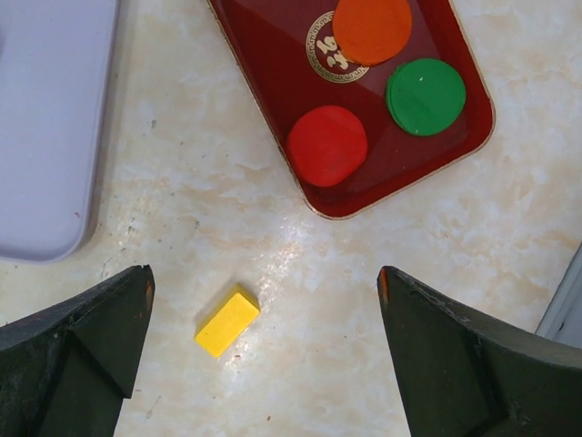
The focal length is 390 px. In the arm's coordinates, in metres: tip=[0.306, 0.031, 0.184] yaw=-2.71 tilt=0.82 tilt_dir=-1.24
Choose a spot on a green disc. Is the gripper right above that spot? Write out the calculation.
Green disc: at (426, 86)
Where the gripper would land: (243, 235)
Offset right in the picture ≈ 0.144 m
Offset up in the picture ≈ 0.120 m
Picture right, in the arm's axes = (cos(yaw), sin(yaw)) = (cos(-2.71), sin(-2.71)) = (-0.908, -0.418)
Picture up, in the arm's axes = (-sin(yaw), cos(yaw)) = (0.418, -0.908)
Move = offset right * picture right + offset up * picture up = 0.144 * (-0.908, -0.418) + 0.120 * (0.418, -0.908) = (-0.081, -0.169) m
Goal = tip + move = (0.306, 0.031) + (-0.081, -0.169) = (0.225, -0.138) m
Length of the move = sqrt((-0.081)^2 + (-0.169)^2) = 0.187 m
Lined up (within 0.02 m)? 0.187 >= 0.02, so no
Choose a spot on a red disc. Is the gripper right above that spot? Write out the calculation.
Red disc: at (327, 136)
Where the gripper would land: (243, 235)
Offset right in the picture ≈ 0.065 m
Offset up in the picture ≈ 0.079 m
Picture right, in the arm's axes = (cos(yaw), sin(yaw)) = (cos(-2.71), sin(-2.71)) = (-0.908, -0.418)
Picture up, in the arm's axes = (-sin(yaw), cos(yaw)) = (0.418, -0.908)
Move = offset right * picture right + offset up * picture up = 0.065 * (-0.908, -0.418) + 0.079 * (0.418, -0.908) = (-0.026, -0.099) m
Goal = tip + move = (0.306, 0.031) + (-0.026, -0.099) = (0.280, -0.068) m
Length of the move = sqrt((-0.026)^2 + (-0.099)^2) = 0.102 m
Lined up (within 0.02 m)? 0.102 >= 0.02, so no
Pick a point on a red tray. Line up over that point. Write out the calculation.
Red tray: at (300, 77)
Where the gripper would land: (243, 235)
Offset right in the picture ≈ 0.044 m
Offset up in the picture ≈ 0.124 m
Picture right, in the arm's axes = (cos(yaw), sin(yaw)) = (cos(-2.71), sin(-2.71)) = (-0.908, -0.418)
Picture up, in the arm's axes = (-sin(yaw), cos(yaw)) = (0.418, -0.908)
Move = offset right * picture right + offset up * picture up = 0.044 * (-0.908, -0.418) + 0.124 * (0.418, -0.908) = (0.012, -0.131) m
Goal = tip + move = (0.306, 0.031) + (0.012, -0.131) = (0.318, -0.100) m
Length of the move = sqrt(0.012^2 + (-0.131)^2) = 0.132 m
Lined up already (within 0.02 m)? 0.132 >= 0.02, so no
